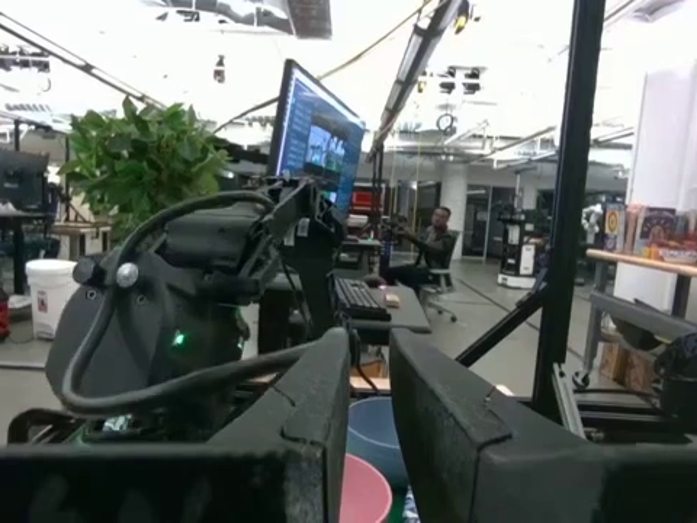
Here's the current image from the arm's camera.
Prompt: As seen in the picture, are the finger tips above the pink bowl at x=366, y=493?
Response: Yes.

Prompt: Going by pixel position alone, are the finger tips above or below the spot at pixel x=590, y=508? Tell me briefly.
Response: The finger tips appear above the spot at pixel x=590, y=508 in the image.

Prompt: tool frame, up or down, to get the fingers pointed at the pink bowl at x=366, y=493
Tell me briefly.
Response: Go down.

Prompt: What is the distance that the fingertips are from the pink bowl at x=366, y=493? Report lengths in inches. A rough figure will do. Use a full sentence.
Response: The separation between the fingertips and the pink bowl at x=366, y=493 measures 17 inches.

